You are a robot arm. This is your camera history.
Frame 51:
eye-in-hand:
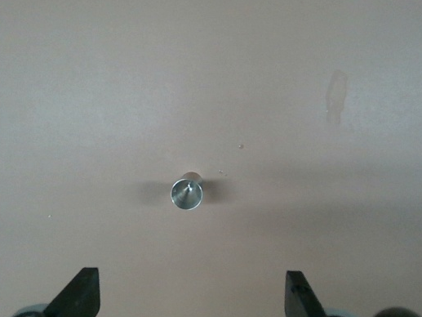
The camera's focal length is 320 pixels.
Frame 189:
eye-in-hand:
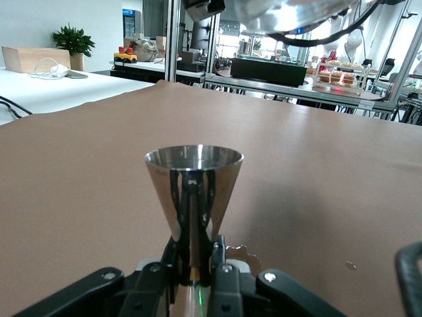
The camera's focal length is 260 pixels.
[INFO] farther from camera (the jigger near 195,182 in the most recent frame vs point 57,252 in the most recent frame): point 57,252 in the most recent frame
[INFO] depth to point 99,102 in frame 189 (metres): 0.737
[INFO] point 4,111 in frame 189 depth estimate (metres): 0.597
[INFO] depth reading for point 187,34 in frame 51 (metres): 0.582
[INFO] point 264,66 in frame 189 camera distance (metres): 1.645
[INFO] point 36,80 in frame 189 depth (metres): 0.956
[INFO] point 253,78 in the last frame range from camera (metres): 1.691
